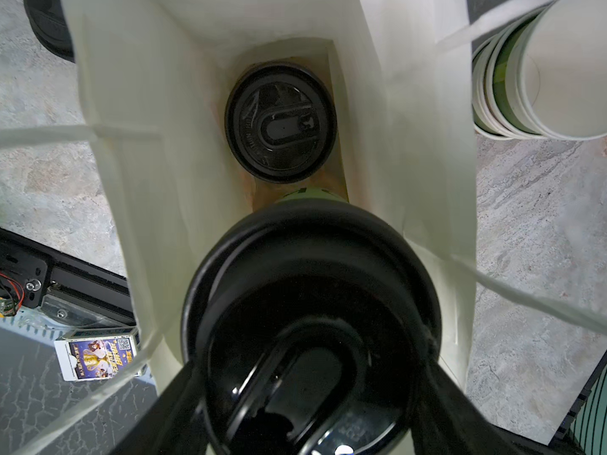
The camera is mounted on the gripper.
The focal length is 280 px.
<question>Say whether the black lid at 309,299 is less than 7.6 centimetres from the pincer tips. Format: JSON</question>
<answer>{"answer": true}</answer>
